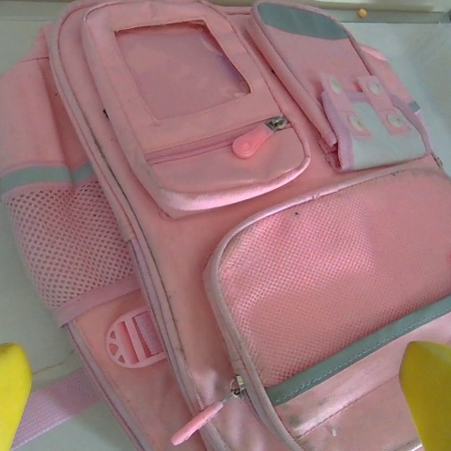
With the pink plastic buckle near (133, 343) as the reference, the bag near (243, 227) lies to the right in the picture.
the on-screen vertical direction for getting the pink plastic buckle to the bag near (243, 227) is up
